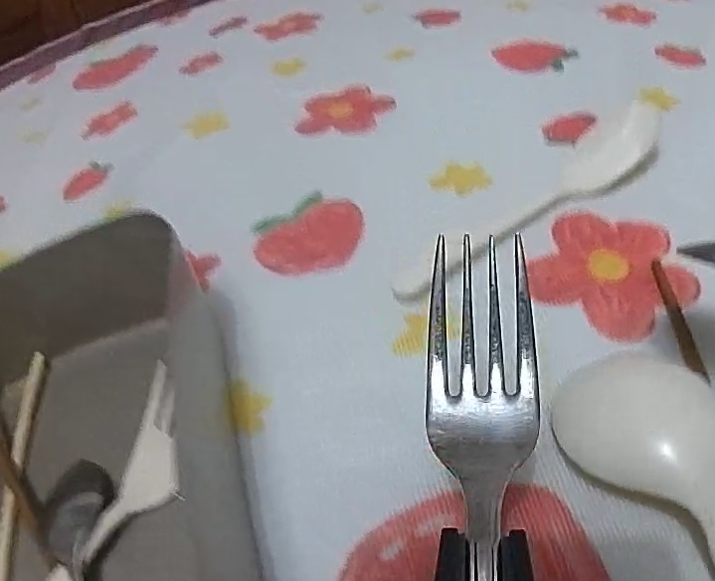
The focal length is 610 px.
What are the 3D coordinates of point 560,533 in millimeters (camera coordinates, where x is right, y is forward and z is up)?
(56, 156, -69)

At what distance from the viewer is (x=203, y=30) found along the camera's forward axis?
1.650 feet

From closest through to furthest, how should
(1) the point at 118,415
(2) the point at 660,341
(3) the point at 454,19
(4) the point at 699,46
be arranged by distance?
1. (2) the point at 660,341
2. (1) the point at 118,415
3. (4) the point at 699,46
4. (3) the point at 454,19

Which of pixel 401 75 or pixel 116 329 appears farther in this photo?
pixel 401 75

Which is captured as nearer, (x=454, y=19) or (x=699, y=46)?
(x=699, y=46)

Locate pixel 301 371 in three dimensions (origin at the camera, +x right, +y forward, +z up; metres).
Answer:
(-0.020, 0.216, -0.028)

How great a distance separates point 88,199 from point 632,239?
29.4 centimetres

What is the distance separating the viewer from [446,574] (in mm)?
97

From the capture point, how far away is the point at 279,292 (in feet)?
0.806

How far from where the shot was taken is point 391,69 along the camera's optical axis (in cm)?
36.9

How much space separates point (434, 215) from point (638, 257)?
0.088m

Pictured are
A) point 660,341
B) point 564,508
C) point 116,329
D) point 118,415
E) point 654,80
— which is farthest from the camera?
point 654,80

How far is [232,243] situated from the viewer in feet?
0.900

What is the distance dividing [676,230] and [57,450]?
26.6cm

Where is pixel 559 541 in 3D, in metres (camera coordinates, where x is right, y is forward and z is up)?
(0.056, 0.155, -0.070)

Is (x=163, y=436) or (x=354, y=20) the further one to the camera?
(x=354, y=20)

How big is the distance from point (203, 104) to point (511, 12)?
22.9 centimetres

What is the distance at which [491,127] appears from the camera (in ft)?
0.997

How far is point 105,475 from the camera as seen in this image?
0.646ft

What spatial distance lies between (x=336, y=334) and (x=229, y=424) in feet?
0.173

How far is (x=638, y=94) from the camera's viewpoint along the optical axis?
314 mm

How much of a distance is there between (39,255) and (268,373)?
0.101m

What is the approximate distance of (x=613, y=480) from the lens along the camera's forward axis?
15.5 cm
